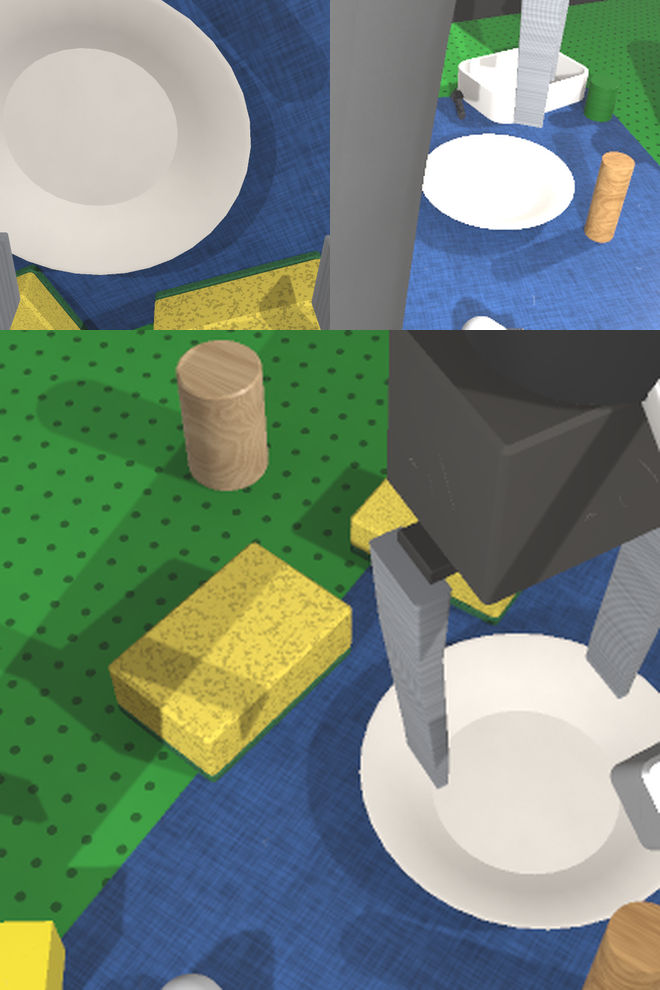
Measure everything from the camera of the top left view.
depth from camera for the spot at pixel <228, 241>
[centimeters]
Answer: The spot at pixel <228, 241> has a depth from the camera of 29.9 cm.
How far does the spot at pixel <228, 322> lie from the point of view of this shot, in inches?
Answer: The camera sees the spot at pixel <228, 322> at a depth of 11.0 in.
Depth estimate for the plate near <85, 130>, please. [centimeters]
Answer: The plate near <85, 130> is at a depth of 25.9 cm.
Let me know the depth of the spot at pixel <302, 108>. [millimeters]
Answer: From where the picture was taken, the spot at pixel <302, 108> is about 255 mm away.
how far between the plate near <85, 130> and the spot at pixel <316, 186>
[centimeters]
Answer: Between the plate near <85, 130> and the spot at pixel <316, 186>, the distance is 13.1 cm.
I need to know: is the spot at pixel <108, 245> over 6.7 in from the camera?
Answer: Yes
